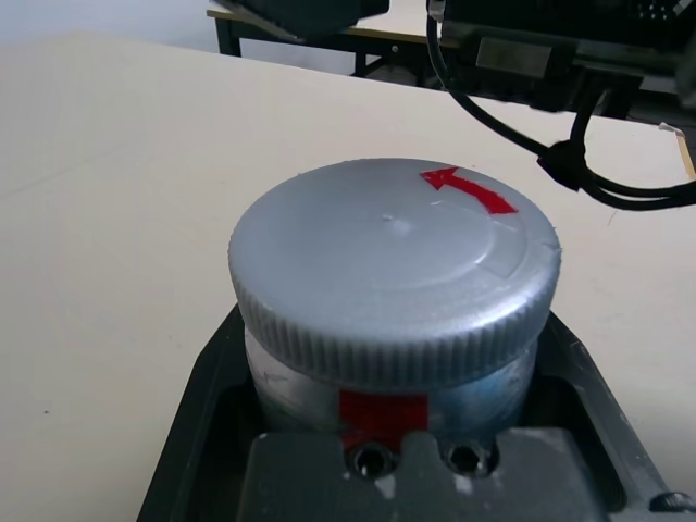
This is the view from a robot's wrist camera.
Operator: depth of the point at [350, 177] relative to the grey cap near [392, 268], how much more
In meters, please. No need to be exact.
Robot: 0.02 m
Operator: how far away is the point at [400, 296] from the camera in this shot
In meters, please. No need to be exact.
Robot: 0.06 m
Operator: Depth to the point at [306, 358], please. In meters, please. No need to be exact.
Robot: 0.06 m
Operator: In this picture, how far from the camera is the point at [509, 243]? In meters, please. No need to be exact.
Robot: 0.07 m
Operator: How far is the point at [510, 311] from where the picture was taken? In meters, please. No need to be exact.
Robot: 0.06 m
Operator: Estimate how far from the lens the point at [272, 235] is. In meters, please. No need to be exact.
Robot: 0.08 m
